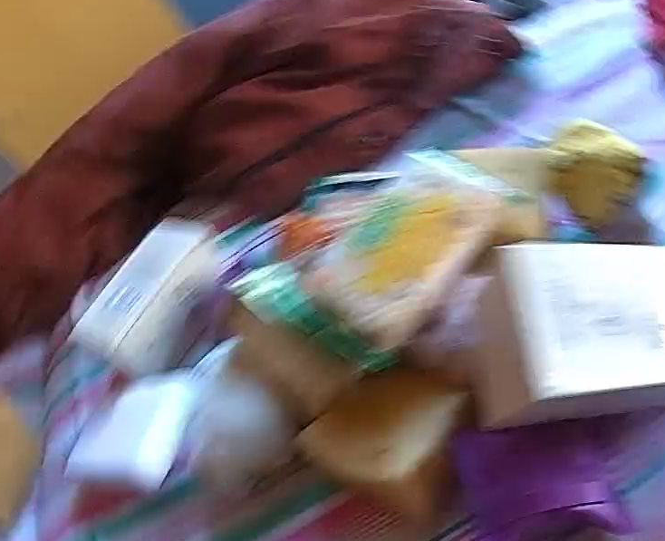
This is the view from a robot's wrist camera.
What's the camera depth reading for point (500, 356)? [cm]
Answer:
Approximately 19.1 cm.
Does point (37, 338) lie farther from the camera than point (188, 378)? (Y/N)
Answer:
Y.
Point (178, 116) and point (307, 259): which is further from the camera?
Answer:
Point (178, 116).
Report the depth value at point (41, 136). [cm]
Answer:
Approximately 81.4 cm.
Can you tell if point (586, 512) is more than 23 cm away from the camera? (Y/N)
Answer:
N.
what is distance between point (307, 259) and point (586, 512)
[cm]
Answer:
Approximately 15.7 cm.
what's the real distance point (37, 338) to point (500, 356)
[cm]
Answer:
Approximately 39.8 cm.
